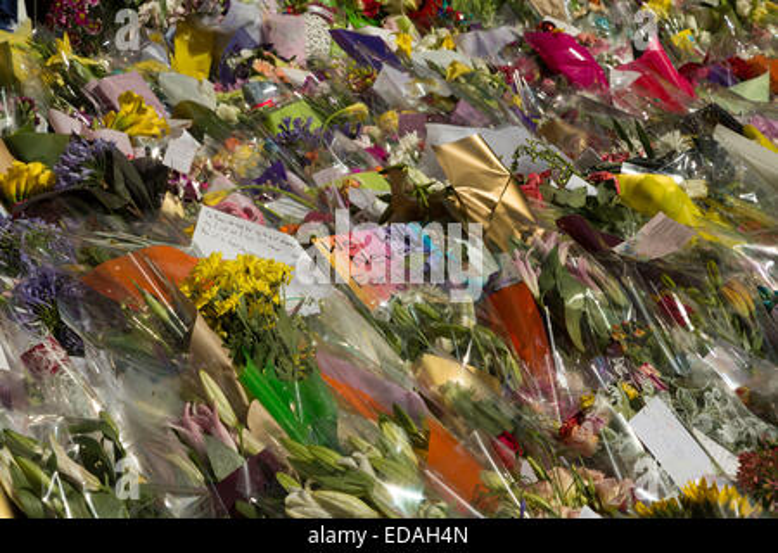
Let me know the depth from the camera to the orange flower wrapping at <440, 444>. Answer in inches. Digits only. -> 70.9
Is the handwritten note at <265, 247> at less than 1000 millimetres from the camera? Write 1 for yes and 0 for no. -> 0
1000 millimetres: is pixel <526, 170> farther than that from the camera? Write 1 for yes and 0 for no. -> 1
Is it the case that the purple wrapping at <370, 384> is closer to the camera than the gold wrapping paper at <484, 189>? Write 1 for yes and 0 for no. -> 1
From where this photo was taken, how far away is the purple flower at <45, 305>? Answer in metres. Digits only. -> 1.919
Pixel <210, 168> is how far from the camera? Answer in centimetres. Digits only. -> 266.2
